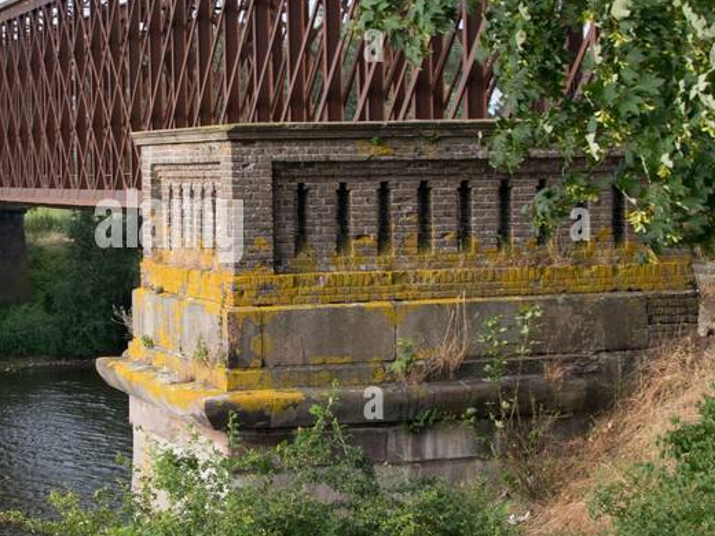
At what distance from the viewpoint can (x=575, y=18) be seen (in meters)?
8.80

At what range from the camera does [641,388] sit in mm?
10313

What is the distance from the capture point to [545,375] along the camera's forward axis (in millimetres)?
10088

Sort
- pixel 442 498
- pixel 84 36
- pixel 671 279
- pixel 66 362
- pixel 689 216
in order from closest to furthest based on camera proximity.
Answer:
pixel 689 216 < pixel 442 498 < pixel 671 279 < pixel 84 36 < pixel 66 362

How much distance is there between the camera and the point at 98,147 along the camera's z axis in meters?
36.8

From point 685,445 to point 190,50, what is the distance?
22.0 meters

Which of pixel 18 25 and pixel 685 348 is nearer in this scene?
pixel 685 348

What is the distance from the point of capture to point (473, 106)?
23.9 meters

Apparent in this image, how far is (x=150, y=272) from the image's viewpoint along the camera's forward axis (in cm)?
1095

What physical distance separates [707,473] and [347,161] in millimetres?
3037

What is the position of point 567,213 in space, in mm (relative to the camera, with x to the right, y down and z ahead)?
(1213, -317, 8895)

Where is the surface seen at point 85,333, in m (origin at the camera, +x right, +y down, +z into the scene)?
(-8.83, 2.13, 47.64)

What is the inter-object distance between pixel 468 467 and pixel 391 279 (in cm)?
134

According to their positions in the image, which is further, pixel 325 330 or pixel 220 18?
pixel 220 18

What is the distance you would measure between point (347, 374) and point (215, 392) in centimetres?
86

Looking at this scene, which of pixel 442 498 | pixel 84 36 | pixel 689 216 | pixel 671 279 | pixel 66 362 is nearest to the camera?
pixel 689 216

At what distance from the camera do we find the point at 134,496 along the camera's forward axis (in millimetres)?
10137

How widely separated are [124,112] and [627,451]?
26.0 m

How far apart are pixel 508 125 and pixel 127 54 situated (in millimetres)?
25390

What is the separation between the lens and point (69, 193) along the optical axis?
33.4m

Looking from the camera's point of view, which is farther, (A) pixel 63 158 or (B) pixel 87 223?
(B) pixel 87 223

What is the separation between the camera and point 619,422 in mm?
10226

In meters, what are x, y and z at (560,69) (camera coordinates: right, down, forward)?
(1.19, -1.18, 9.04)
